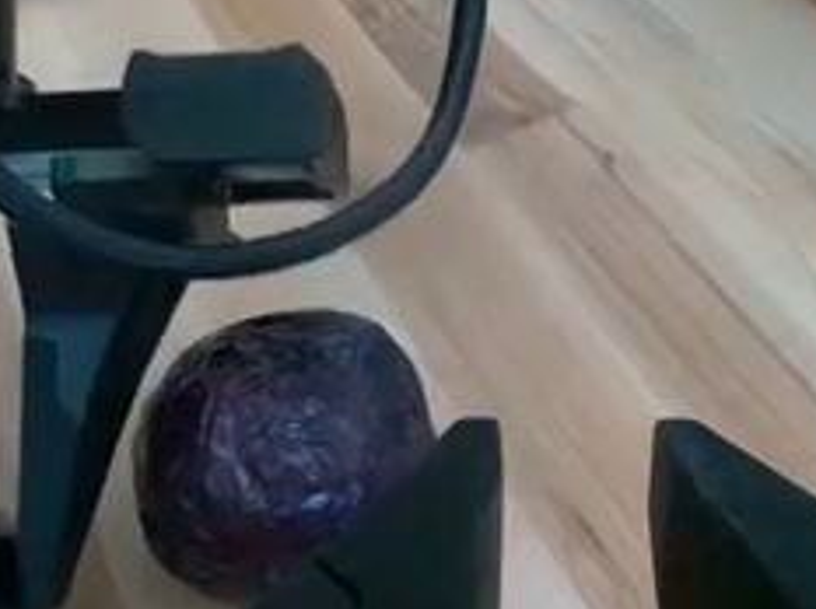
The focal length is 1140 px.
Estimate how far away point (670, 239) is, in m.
0.30
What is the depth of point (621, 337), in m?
0.28
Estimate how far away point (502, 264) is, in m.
0.30
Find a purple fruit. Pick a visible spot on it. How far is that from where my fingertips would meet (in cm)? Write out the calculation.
Where the fingertips would meet: at (580, 464), depth ≈ 10.9 cm
Purple fruit: at (281, 449), depth ≈ 20.7 cm
Ahead = object depth - fingertip depth = 20.7 - 10.9 = 9.8 cm
Right of the fingertips ≈ -4.5 cm
Down from the fingertips ≈ 1.4 cm
Distance = √(ahead² + right² + down²) = √(9.8² + (-4.5)² + 1.4²) = 10.9 cm
